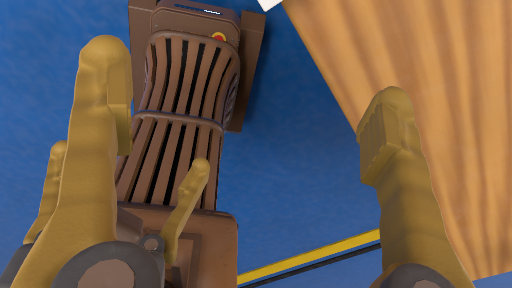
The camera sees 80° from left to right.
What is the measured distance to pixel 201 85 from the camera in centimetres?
94.8

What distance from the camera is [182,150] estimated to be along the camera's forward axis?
2.429ft

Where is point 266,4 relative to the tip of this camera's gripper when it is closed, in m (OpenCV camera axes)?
(0.014, -0.160, 0.268)

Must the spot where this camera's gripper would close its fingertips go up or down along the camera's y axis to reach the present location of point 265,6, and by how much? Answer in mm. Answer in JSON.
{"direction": "up", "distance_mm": 158}

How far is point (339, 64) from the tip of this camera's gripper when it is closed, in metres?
0.407

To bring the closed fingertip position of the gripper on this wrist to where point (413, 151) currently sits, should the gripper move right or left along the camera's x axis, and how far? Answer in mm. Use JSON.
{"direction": "right", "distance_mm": 56}

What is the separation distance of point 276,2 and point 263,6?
0.018 m

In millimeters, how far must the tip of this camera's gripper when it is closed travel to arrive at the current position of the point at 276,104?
1327

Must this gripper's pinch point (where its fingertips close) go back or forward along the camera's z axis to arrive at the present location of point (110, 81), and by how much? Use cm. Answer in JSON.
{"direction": "back", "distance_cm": 3.5}

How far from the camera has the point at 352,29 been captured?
0.463 m

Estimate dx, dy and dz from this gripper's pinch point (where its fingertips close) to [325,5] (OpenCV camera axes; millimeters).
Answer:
(100, -175, 305)

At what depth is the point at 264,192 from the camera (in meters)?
1.883

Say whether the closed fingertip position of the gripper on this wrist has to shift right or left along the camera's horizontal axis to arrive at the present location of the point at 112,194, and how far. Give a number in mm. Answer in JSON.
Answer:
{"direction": "left", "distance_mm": 35}

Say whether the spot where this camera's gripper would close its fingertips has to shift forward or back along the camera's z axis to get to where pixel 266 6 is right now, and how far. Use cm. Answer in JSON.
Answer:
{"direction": "forward", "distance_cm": 26.9}

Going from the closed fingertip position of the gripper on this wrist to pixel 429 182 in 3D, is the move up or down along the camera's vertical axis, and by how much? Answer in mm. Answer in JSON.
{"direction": "down", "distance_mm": 36}

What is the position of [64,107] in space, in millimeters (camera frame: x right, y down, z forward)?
(-888, -169, 1420)

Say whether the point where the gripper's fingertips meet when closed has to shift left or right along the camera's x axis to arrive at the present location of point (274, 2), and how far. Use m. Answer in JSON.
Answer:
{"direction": "right", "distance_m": 0.024}

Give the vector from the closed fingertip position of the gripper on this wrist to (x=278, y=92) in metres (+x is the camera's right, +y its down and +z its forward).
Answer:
(0.103, -0.213, 1.269)
